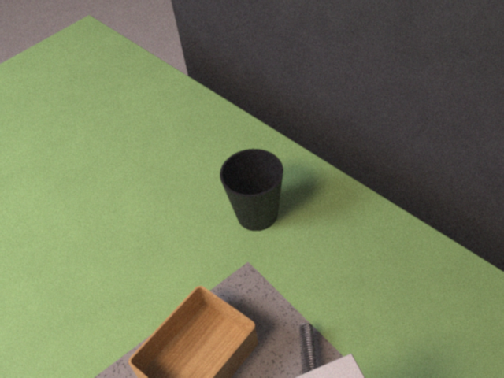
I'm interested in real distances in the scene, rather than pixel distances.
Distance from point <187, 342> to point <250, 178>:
0.224 m
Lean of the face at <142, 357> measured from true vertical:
0°
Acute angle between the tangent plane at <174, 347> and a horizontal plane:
0°
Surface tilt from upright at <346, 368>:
90°
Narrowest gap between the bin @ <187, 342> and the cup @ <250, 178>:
0.109 m
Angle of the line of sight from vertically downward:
40°
